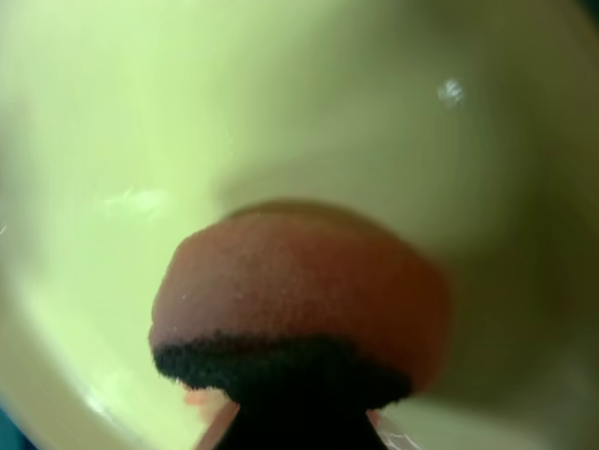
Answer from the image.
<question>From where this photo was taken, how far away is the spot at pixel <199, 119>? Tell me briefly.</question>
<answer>Roughly 3.3 inches.</answer>
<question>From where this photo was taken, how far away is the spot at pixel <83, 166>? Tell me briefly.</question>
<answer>Roughly 4.0 inches.</answer>
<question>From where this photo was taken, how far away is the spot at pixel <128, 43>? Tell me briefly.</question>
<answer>Roughly 3.3 inches.</answer>
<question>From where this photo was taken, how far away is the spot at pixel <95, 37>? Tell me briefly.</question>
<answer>Roughly 3.4 inches.</answer>
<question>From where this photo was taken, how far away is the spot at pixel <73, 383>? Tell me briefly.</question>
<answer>Roughly 5.4 inches.</answer>
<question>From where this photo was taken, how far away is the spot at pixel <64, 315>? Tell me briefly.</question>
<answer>Roughly 5.1 inches.</answer>
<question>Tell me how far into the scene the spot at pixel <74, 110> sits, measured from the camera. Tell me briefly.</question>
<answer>Somewhere near 3.8 inches.</answer>
